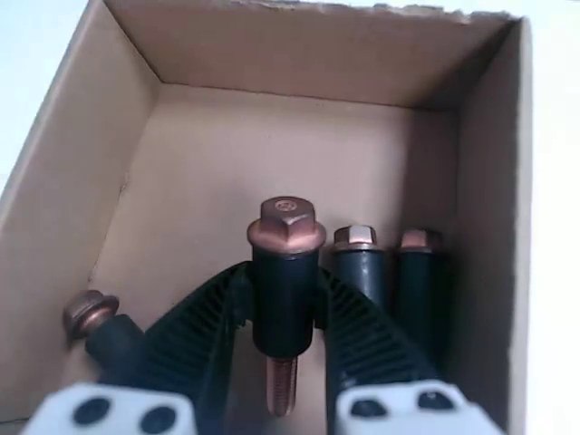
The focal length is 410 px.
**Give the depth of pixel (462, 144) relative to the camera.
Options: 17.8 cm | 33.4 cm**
17.8 cm

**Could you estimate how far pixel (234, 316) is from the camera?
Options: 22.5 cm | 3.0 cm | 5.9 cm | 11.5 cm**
11.5 cm

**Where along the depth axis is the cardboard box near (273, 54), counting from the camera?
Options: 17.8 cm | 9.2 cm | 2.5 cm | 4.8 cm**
17.8 cm

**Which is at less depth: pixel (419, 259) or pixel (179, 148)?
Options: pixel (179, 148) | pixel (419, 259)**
pixel (419, 259)

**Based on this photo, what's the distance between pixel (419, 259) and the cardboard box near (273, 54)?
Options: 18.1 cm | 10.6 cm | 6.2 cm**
10.6 cm

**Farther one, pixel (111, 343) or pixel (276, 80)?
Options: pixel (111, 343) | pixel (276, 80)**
pixel (276, 80)

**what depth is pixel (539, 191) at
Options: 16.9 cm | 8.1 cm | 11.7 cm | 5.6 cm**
16.9 cm

